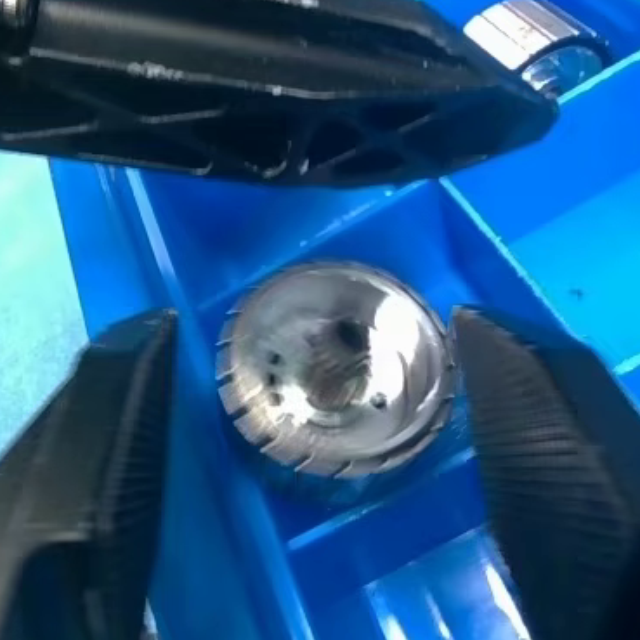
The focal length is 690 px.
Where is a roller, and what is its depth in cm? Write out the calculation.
Position in the image: (333, 363)
Edges: (262, 282), (408, 463)
Apparent size = sqrt((408 - 262)^2 + (463 - 282)^2) = 233 px
Physical size: about 4.0 cm
Depth = focal length * physical size / apparent size = 690 * 4.0 / 233 = 11.8 cm
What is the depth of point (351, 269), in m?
0.127
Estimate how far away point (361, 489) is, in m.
0.107
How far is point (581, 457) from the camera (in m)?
0.068
